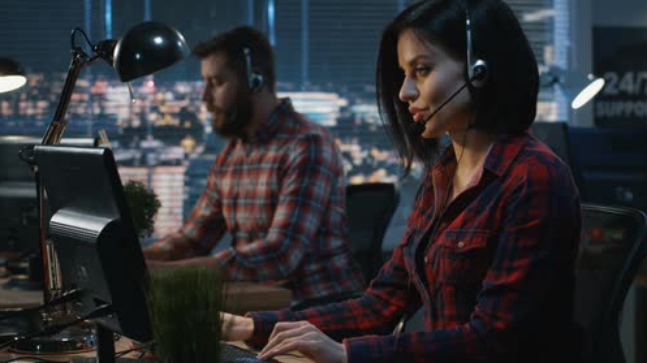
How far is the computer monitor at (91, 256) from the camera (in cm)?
164.7
